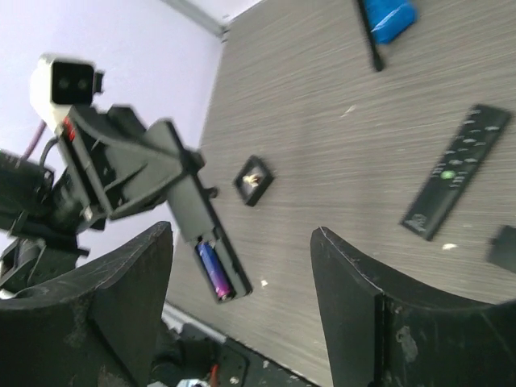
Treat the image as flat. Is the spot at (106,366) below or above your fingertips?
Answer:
Below.
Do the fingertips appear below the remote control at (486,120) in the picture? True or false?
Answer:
True.
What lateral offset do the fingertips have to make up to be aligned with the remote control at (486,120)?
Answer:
243 millimeters right.
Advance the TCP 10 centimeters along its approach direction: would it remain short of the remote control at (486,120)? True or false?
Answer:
true
